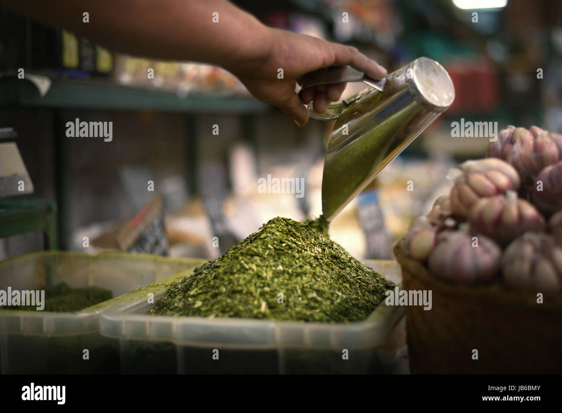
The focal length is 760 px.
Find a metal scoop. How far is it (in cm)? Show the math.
Pixel: (376, 123)
Edge pixels: (322, 210), (433, 61)
Span in the image = sqrt((433 - 322)**2 + (210 - 61)**2) = 186 px
Actual span ~ 19.0 cm
Distance from the camera = focal length * actual span / span in the image = 760 * 19.0 / 186 = 77.6 cm
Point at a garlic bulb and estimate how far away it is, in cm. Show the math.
Pixel: (505, 217)
Edge pixels: (467, 216), (544, 219)
Span in the image = sqrt((544 - 467)**2 + (219 - 216)**2) = 77 px
Actual span ~ 6.6 cm
Distance from the camera = focal length * actual span / span in the image = 760 * 6.6 / 77 = 65.1 cm
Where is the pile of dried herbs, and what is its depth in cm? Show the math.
Pixel: (280, 279)
Edge pixels: (169, 287), (391, 282)
Span in the image = sqrt((391 - 169)**2 + (287 - 282)**2) = 222 px
Actual span ~ 21.4 cm
Distance from the camera = focal length * actual span / span in the image = 760 * 21.4 / 222 = 73.3 cm
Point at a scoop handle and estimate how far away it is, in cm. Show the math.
Pixel: (335, 78)
Edge pixels: (299, 93), (385, 78)
Span in the image = sqrt((385 - 299)**2 + (93 - 78)**2) = 87 px
Actual span ~ 9.1 cm
Distance from the camera = focal length * actual span / span in the image = 760 * 9.1 / 87 = 79.5 cm
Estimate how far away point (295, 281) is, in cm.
72.2
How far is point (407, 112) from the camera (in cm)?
74.9
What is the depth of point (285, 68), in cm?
76.6
